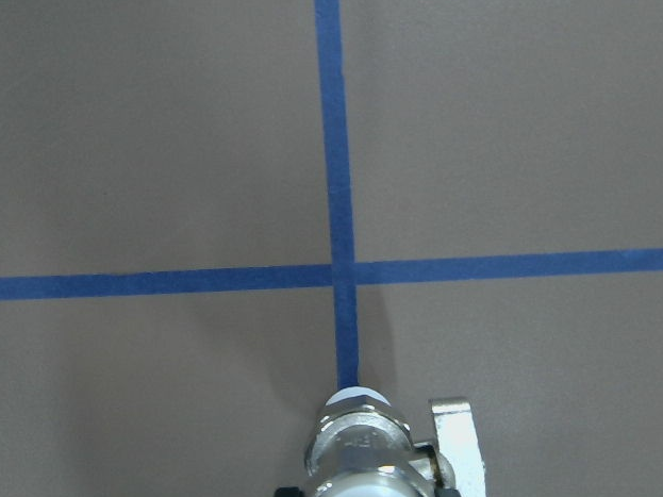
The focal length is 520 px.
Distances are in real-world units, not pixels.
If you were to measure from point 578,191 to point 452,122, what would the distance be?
65 millimetres

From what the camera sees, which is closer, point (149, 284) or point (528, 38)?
point (528, 38)

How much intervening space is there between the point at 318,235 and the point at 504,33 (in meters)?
0.122

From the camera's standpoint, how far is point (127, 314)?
0.818ft

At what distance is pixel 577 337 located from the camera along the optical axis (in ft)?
0.774

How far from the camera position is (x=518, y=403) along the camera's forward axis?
9.50 inches

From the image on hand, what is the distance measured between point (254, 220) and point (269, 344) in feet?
0.188

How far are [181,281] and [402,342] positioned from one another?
4.15 inches

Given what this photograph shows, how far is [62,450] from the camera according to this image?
0.261 meters

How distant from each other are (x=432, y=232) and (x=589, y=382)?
10.5 cm

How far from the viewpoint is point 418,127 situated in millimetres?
229

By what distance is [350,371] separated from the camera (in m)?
0.245

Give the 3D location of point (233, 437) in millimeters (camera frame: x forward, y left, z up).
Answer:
(250, 46, -90)

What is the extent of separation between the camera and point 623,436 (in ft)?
0.802

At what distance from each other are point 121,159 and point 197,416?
0.405 feet

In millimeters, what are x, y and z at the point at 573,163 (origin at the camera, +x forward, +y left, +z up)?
(227, -109, 39)

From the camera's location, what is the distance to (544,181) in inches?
8.99

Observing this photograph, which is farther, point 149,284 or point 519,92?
point 149,284

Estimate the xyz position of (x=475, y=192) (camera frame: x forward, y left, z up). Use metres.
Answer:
(0.231, -0.065, 0.026)

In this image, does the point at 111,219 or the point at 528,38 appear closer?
the point at 528,38

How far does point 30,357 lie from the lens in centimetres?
25.5
